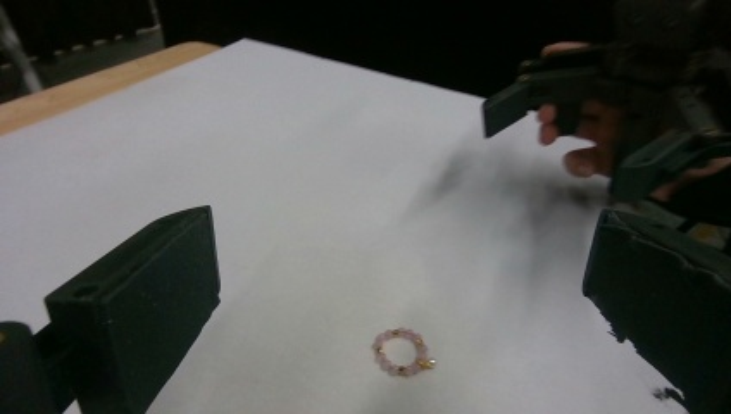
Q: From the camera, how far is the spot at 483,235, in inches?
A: Depth: 10.8 in.
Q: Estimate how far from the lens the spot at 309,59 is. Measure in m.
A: The camera is 0.504 m from the spot at 309,59.
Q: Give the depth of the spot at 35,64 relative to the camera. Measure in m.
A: Maybe 1.793 m.
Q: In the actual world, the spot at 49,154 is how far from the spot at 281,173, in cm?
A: Around 18.3 cm, point to point.
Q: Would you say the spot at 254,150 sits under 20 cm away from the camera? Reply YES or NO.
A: NO
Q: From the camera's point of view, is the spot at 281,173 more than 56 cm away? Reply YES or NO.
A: NO
